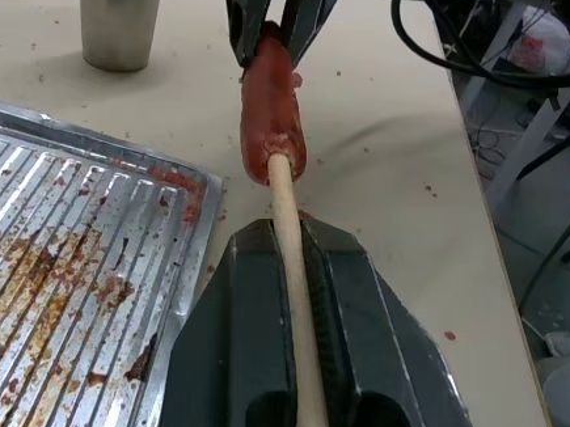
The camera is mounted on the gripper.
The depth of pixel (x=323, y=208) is 30.5 cm.
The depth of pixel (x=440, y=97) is 47.6 cm.
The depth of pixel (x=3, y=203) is 23.4 cm.
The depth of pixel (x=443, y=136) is 41.6 cm.
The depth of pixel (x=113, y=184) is 26.4 cm.
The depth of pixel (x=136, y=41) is 36.5 cm.
